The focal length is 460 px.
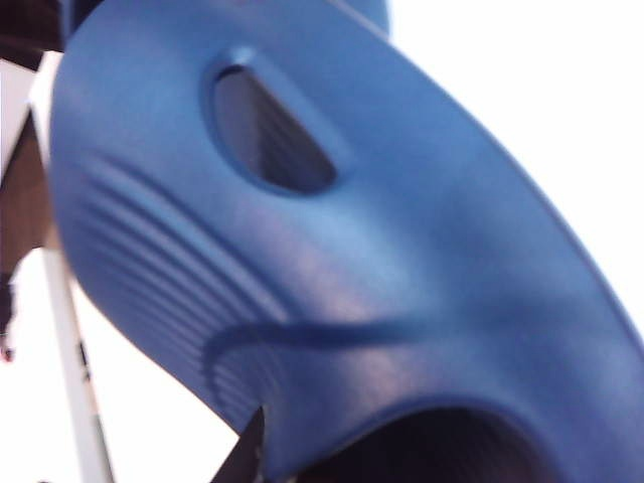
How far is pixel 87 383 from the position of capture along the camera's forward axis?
17.51 inches

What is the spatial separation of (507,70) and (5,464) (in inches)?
24.29

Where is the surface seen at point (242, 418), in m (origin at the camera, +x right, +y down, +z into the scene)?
(-0.018, 0.038, 0.099)

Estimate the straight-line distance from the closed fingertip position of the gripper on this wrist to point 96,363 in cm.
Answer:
32.0

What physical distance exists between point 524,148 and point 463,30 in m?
0.060

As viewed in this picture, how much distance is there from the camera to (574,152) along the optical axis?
0.146 meters

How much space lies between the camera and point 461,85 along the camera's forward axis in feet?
0.585

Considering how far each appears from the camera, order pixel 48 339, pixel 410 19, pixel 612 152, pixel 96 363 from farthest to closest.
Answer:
pixel 48 339 → pixel 96 363 → pixel 410 19 → pixel 612 152

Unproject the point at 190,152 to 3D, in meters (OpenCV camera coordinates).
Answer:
(-0.027, -0.017, 0.089)

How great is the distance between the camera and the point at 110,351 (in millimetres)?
346

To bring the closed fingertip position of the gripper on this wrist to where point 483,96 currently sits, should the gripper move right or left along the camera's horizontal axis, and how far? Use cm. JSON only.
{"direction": "right", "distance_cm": 6.7}

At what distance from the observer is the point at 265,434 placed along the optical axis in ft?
0.277

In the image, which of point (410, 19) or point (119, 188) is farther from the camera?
point (410, 19)

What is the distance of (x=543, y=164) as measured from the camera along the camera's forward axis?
0.496 ft

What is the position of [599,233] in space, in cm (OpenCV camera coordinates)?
(8.0, -0.2, 13.6)

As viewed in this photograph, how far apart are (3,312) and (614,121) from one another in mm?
633

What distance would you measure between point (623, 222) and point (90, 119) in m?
0.140

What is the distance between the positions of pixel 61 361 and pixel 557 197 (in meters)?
0.472

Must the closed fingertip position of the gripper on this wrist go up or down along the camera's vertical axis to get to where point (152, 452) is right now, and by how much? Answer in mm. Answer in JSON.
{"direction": "down", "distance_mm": 93}

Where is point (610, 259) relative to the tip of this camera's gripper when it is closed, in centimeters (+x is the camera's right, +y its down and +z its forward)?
(9.1, -3.2, 3.8)

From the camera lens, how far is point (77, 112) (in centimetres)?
9.2

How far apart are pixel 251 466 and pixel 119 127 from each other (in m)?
0.068

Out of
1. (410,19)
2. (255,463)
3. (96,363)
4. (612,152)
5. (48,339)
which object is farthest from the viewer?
(48,339)

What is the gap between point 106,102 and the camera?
9.1cm

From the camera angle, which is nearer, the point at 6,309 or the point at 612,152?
the point at 612,152

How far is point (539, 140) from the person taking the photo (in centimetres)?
15.4
